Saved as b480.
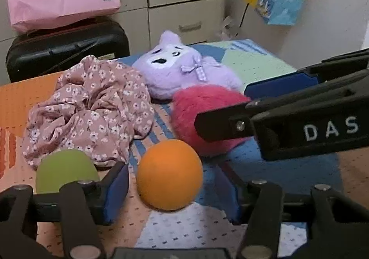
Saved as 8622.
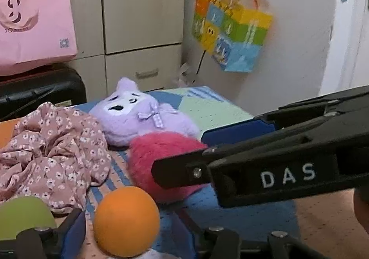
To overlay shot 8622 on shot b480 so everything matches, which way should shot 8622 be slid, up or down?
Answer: up
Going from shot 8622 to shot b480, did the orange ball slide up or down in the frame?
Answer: up
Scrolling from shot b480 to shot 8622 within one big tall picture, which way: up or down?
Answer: up
